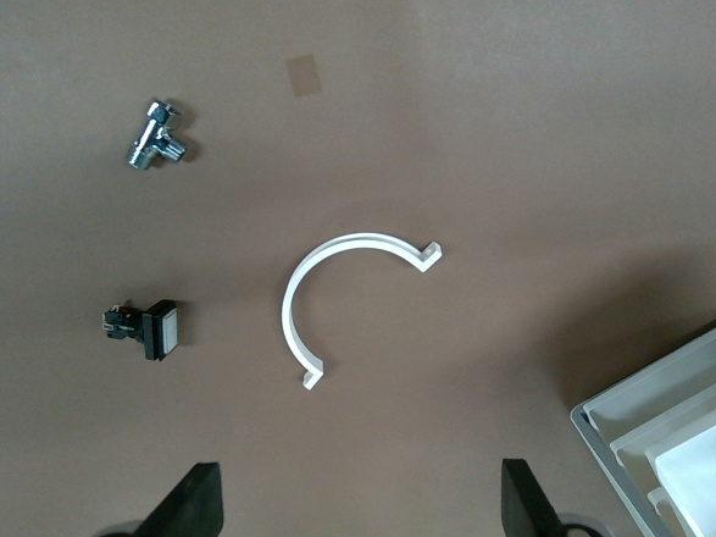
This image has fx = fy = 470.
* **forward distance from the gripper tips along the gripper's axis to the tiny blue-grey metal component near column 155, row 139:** 23.3 cm
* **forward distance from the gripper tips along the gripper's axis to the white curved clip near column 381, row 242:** 28.9 cm
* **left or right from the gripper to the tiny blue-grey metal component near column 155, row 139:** Left
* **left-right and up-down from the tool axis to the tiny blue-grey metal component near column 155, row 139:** Left 18.4 cm, then up 16.5 cm
